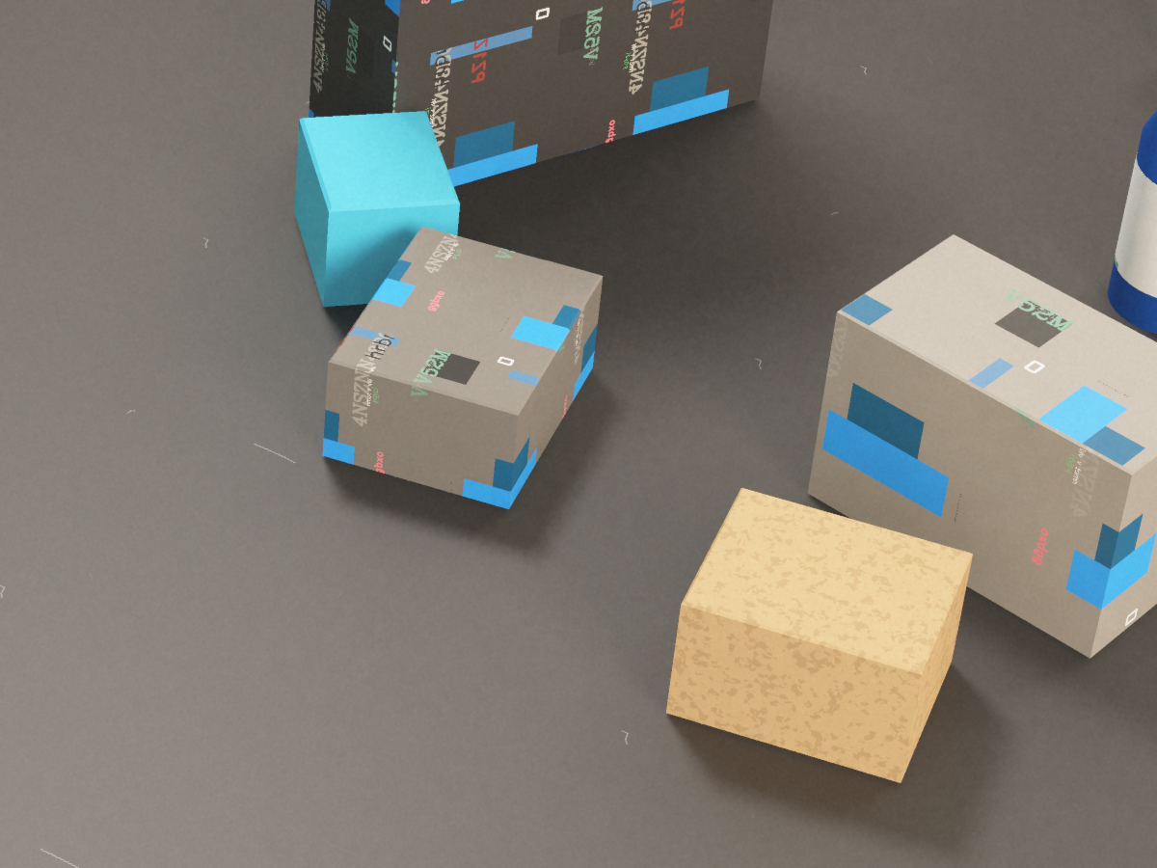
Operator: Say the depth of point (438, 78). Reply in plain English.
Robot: About 1.34 meters from the camera.
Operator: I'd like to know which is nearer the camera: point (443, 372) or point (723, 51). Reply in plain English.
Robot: point (443, 372)
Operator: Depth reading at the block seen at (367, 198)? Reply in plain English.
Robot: 1.29 meters, roughly.
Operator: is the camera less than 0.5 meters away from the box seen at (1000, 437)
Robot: No
